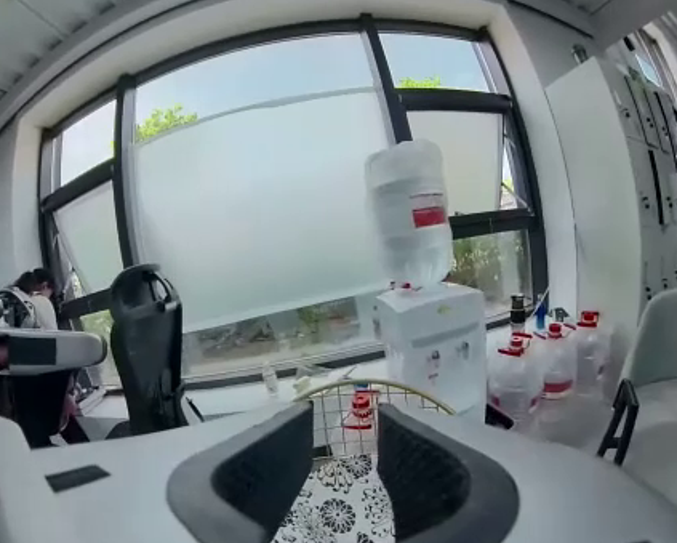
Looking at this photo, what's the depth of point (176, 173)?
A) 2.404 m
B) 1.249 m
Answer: B
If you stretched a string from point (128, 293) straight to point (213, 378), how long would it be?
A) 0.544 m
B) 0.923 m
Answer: B
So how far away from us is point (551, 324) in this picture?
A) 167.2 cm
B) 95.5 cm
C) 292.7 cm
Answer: B
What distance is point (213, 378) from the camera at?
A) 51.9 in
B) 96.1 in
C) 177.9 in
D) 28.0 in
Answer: A
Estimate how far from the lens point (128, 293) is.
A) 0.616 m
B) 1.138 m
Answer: A
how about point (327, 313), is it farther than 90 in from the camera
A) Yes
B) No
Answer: B
